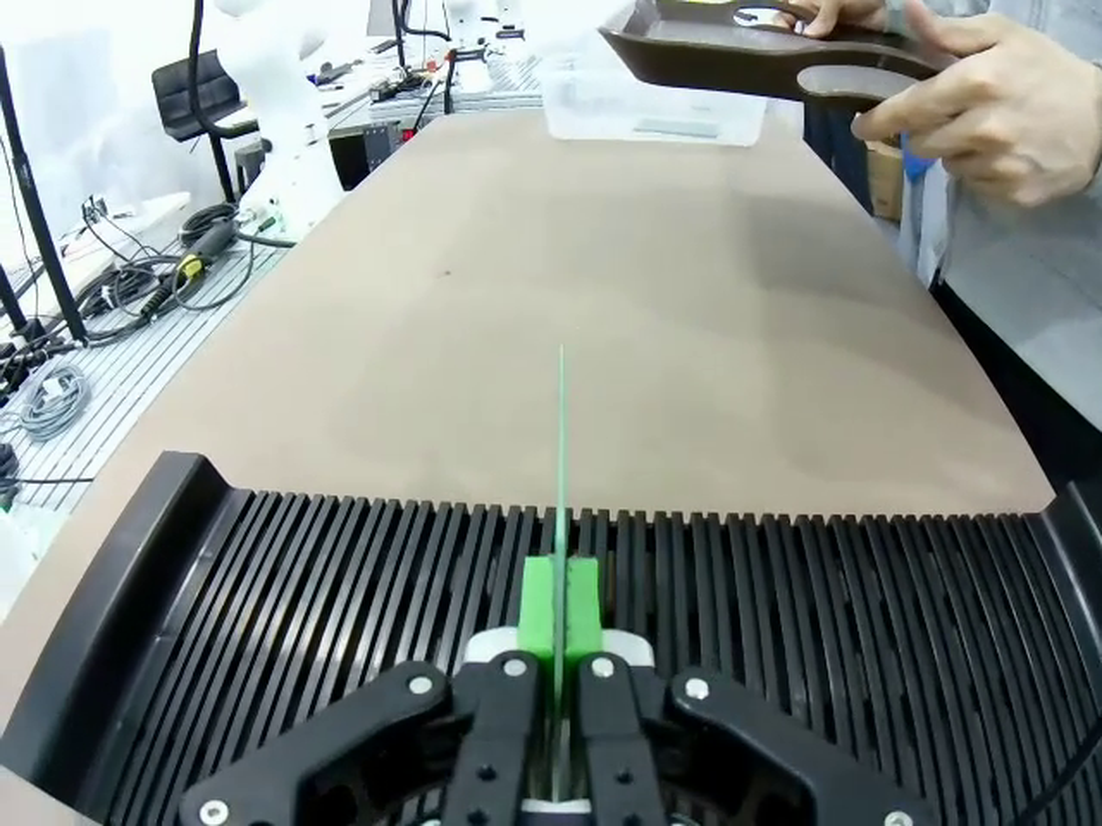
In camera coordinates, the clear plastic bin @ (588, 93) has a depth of 28.2 inches.
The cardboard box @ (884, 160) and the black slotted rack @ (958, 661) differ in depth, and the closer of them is the black slotted rack.
